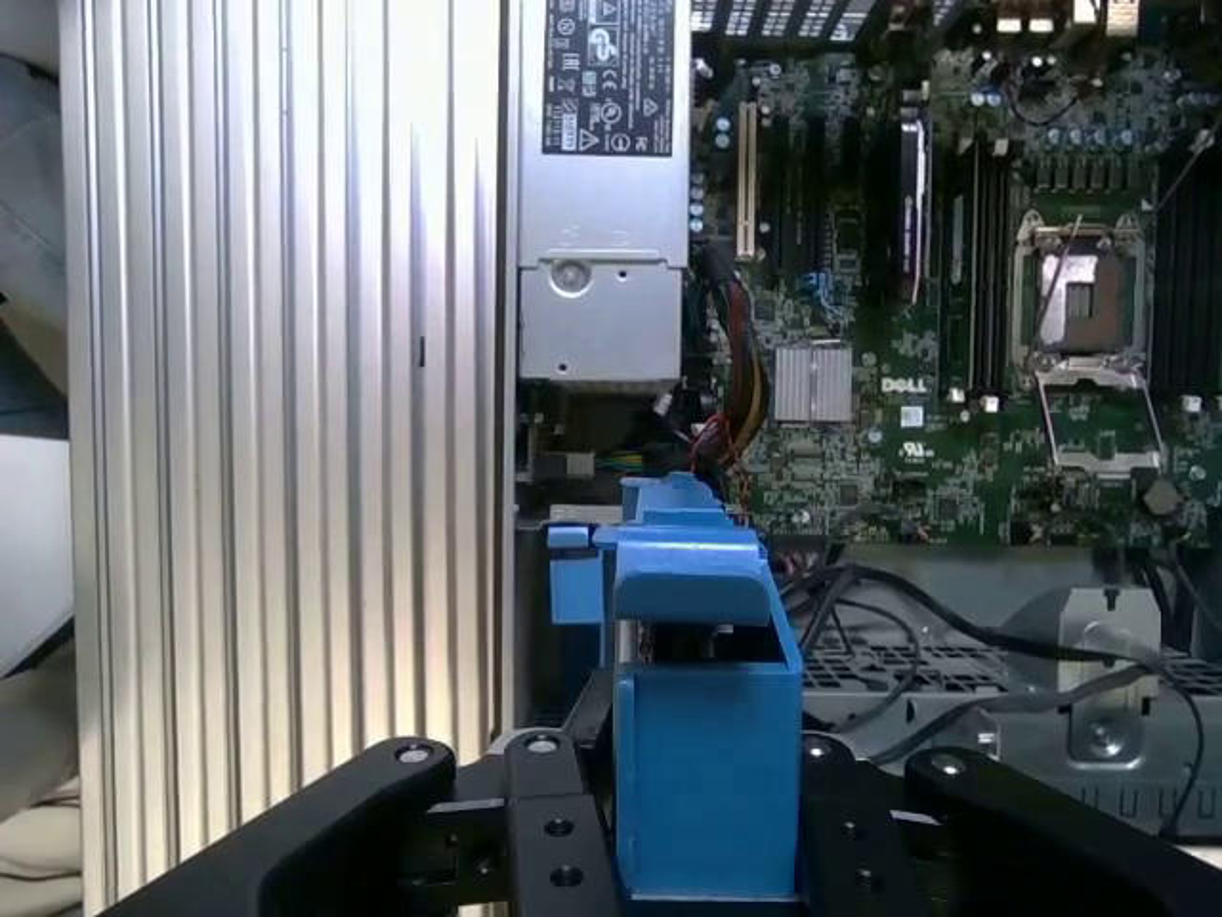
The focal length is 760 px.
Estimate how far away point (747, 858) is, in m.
0.097
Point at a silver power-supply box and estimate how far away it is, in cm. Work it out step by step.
Location: (604, 62)
Edges: (520, 191), (688, 193)
Size in pixels = sqrt((688 - 520)**2 + (193 - 191)**2) = 168 px
Physical size ~ 6.4 cm
Depth = focal length * physical size / size in pixels = 760 * 6.4 / 168 = 29.0 cm
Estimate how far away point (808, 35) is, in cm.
41.3
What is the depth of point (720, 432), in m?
0.383
